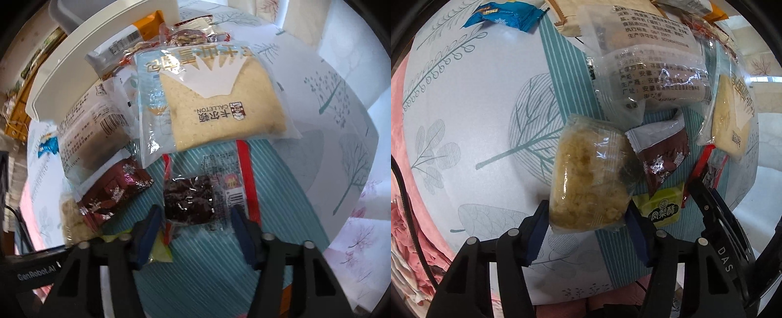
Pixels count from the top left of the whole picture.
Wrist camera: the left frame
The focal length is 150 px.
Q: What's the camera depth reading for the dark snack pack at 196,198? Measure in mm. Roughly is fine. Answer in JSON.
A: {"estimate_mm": 128}
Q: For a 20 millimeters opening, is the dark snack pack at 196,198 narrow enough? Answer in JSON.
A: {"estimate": false}
